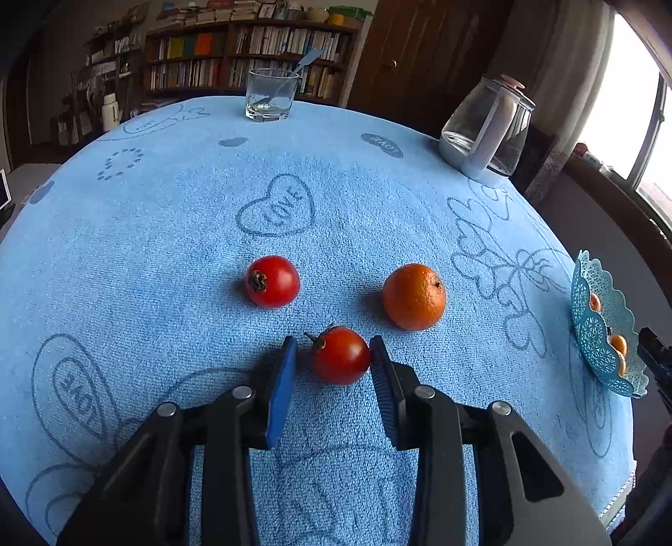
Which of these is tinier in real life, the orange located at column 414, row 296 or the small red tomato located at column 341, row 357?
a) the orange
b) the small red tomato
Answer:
b
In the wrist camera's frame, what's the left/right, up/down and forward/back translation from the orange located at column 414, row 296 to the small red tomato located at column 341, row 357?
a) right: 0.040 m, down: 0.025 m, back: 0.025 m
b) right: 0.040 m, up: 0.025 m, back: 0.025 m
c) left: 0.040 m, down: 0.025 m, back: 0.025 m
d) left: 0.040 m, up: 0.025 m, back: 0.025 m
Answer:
c
